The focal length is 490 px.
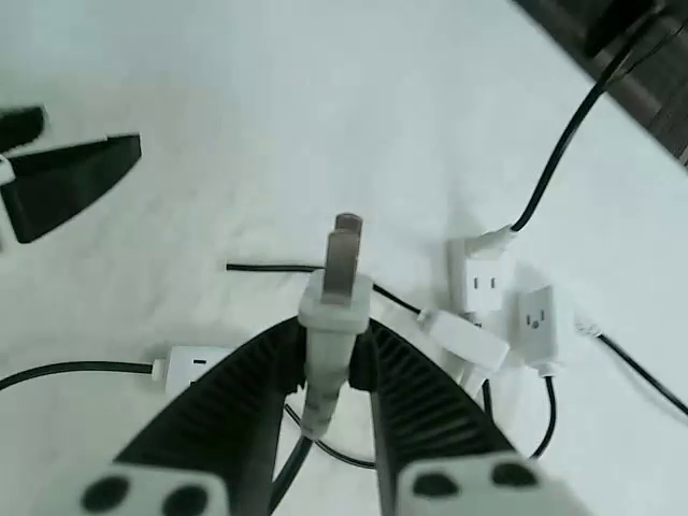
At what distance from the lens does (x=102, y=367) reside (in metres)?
0.289

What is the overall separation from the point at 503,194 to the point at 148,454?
31.3 cm

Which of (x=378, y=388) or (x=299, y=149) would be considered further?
(x=299, y=149)

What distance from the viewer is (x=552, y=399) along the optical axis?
32.5 centimetres

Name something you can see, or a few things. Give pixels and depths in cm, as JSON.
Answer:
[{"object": "outlet sockets", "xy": [481, 282], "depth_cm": 31.4}]

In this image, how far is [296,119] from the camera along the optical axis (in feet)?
1.095

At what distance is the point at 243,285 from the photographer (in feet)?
1.017

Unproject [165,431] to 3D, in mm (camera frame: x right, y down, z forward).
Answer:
(-32, 33, 89)

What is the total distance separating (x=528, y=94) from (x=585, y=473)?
0.268 m

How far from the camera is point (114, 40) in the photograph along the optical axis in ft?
1.064

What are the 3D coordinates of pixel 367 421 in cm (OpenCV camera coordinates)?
(1.8, 10.7, 30.7)

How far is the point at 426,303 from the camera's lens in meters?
0.326

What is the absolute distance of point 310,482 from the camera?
0.297 meters

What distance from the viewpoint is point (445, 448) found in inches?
3.41

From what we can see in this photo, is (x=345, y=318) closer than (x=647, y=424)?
Yes

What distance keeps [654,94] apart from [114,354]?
1405 mm

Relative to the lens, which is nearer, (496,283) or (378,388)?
(378,388)

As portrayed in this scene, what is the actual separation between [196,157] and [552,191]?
250mm
